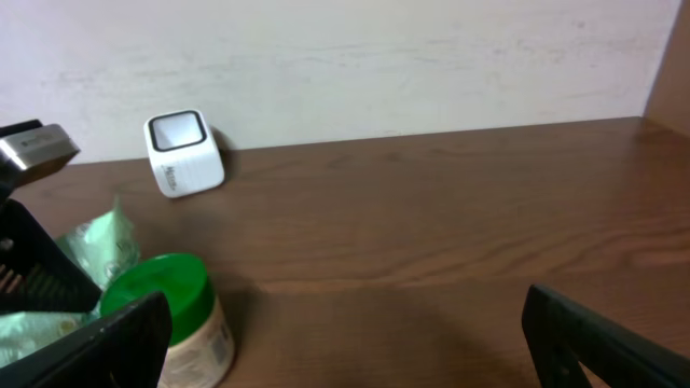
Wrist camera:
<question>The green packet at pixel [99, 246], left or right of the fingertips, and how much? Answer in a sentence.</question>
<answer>In the left-right direction, the green packet at pixel [99, 246] is displaced from the claw by 17.0cm left.</answer>
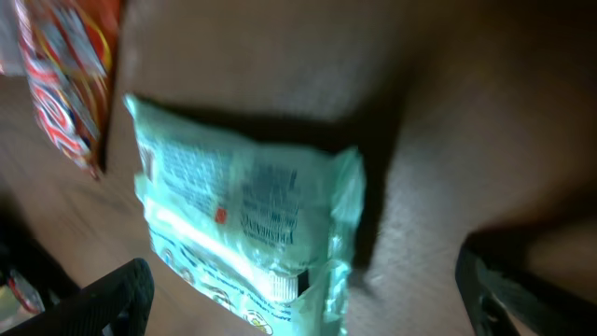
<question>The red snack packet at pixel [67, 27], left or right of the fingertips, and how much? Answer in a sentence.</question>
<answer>In the left-right direction, the red snack packet at pixel [67, 27] is displaced from the claw by 9.8cm left.</answer>
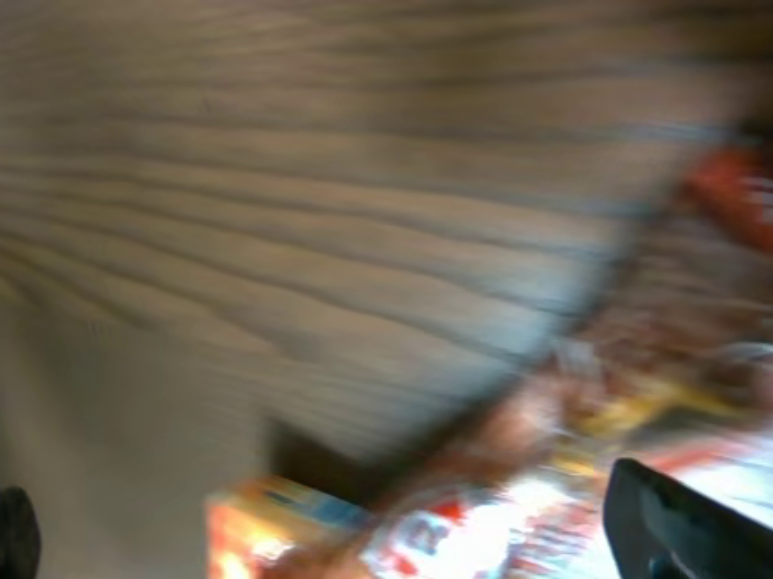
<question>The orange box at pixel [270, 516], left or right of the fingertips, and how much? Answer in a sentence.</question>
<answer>In the left-right direction, the orange box at pixel [270, 516] is displaced from the claw by 1.1cm left.</answer>
